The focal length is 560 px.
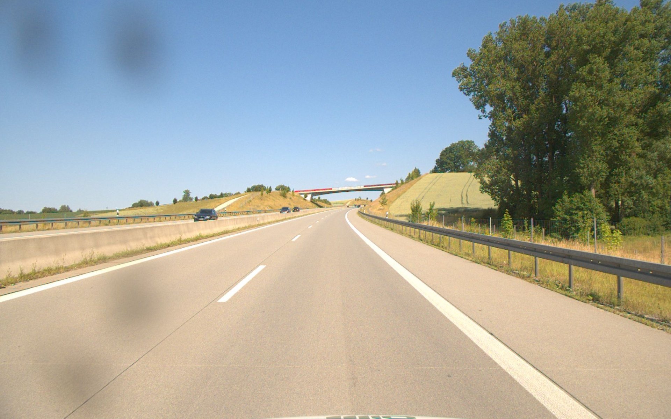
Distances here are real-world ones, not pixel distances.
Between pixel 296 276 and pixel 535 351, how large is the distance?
740 cm

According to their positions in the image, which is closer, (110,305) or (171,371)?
(171,371)

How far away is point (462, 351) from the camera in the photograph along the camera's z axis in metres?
6.12

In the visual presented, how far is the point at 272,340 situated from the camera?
6.64 m

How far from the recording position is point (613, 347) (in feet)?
21.0

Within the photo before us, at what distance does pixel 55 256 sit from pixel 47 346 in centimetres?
804

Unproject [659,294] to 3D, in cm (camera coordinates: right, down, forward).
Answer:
(678, 180, 1202)

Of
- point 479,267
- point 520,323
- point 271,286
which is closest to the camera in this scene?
point 520,323

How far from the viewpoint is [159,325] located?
7.37 m

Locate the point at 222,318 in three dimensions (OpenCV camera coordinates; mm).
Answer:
(-1653, 1499, 7855)

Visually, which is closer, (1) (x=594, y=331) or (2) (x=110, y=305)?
(1) (x=594, y=331)

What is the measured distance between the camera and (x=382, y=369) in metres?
5.57

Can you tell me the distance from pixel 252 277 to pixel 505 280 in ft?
18.5

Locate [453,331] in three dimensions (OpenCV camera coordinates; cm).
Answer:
(144, 152, 720)

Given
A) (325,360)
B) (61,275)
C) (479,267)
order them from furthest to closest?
(479,267)
(61,275)
(325,360)

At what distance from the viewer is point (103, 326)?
7270 mm

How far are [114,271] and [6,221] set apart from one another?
80.8ft

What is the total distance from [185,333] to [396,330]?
262cm

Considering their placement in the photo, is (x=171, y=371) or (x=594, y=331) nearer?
(x=171, y=371)

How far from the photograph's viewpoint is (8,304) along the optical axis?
8.83m

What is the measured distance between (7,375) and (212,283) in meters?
6.51

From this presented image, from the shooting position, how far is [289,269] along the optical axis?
47.1 ft

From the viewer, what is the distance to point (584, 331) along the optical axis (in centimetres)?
725
